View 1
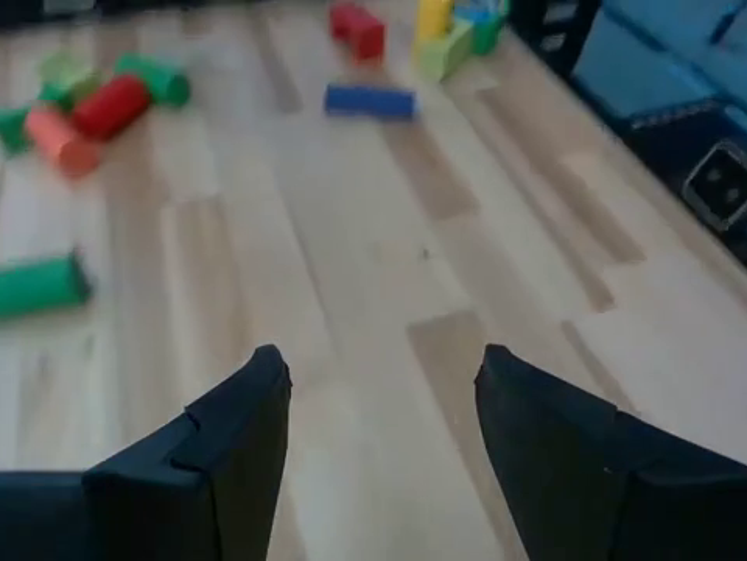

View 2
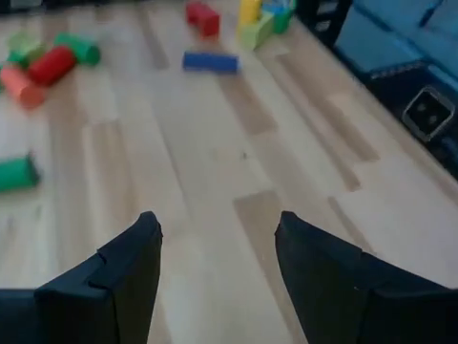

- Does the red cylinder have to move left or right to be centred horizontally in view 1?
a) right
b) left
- a)
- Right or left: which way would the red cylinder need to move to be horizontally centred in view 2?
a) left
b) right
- b)
